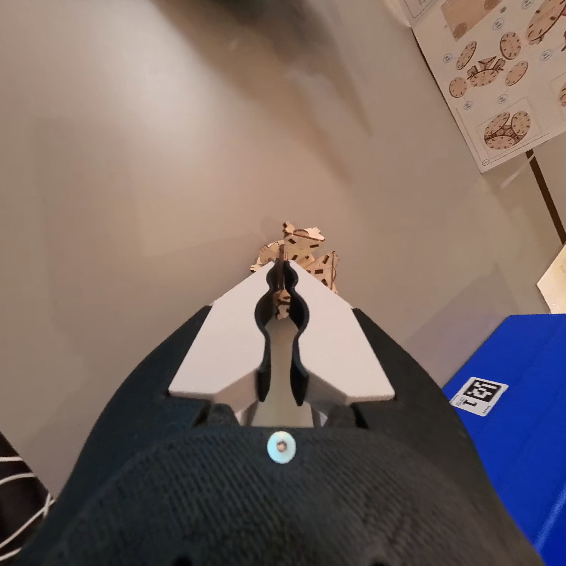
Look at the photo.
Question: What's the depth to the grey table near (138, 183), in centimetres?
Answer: 15.8 centimeters

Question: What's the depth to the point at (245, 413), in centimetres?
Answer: 16.8 centimeters

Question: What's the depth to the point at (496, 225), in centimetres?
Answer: 29.0 centimeters

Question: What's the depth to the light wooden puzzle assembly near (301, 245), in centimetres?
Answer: 16.5 centimeters

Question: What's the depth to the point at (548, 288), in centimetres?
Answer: 31.5 centimeters

